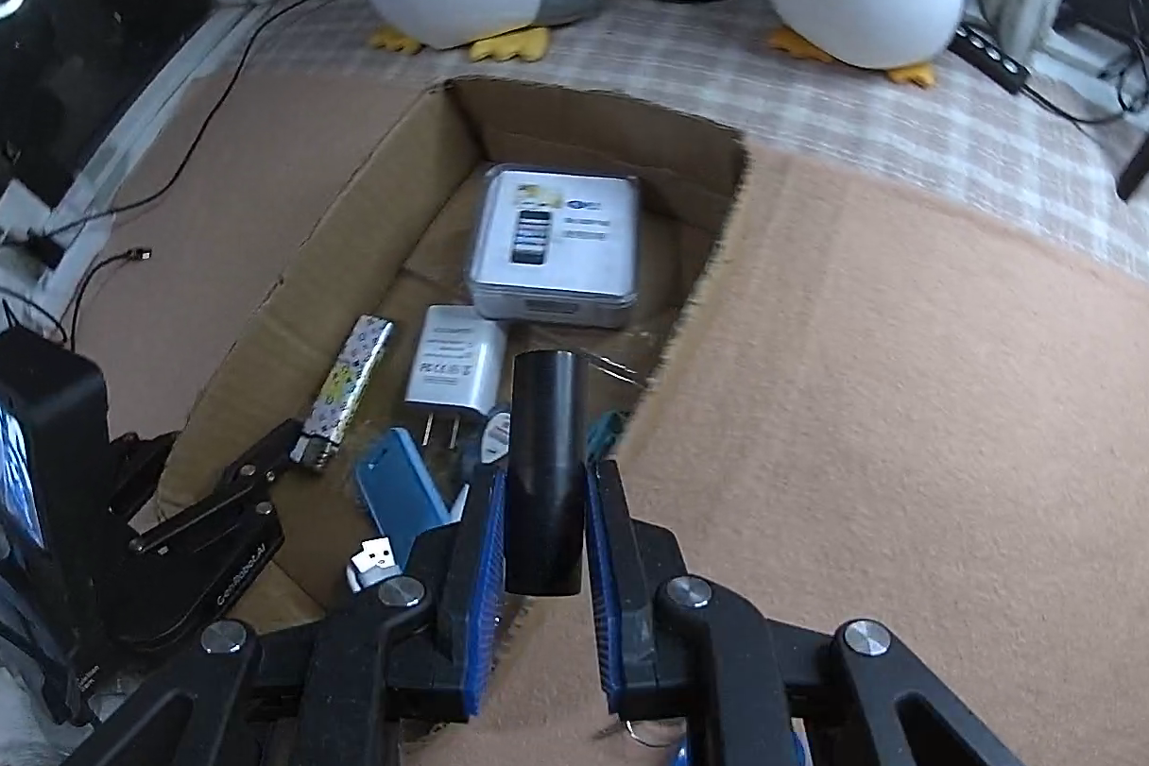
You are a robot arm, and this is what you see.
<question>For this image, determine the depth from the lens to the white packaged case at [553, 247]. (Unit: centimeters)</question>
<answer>23.7</answer>
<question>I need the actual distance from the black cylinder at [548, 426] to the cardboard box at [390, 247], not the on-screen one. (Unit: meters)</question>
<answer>0.202</answer>
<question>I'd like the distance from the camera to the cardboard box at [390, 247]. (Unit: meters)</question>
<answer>0.294</answer>
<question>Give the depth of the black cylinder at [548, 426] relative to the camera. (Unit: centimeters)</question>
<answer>12.0</answer>
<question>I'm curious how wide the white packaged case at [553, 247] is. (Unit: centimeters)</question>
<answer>6.7</answer>
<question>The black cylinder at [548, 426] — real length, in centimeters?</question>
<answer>5.3</answer>
